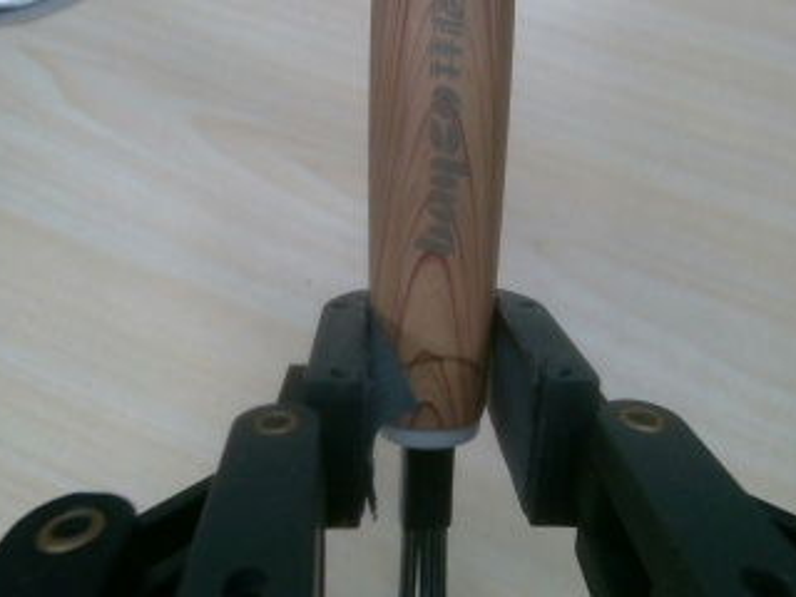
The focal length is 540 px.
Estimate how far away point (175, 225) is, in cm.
21.3
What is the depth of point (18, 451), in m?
0.19
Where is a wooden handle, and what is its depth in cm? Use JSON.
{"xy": [441, 63], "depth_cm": 8.3}
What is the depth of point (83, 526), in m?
0.06
